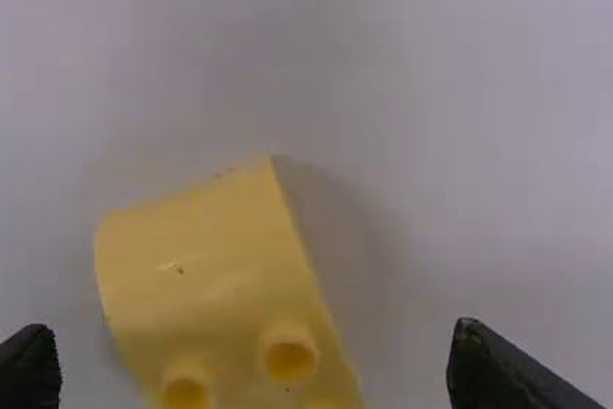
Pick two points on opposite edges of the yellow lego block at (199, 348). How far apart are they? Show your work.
Real size ≈ 2.9 cm
Edges: (134, 374), (321, 302)
Apparent size = √((321 − 134)² + (374 − 302)²) = 200 px
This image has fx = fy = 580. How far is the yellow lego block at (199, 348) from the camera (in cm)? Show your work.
Depth = focal length × real size / apparent size = 580 × 2.9 / 200 = 8.4 cm
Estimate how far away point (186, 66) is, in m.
0.094
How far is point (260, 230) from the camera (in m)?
0.082
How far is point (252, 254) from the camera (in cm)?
8.1
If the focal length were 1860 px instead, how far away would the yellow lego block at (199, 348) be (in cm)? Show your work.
Depth = focal length × real size / apparent size = 1860 × 2.9 / 200 = 27.0 cm
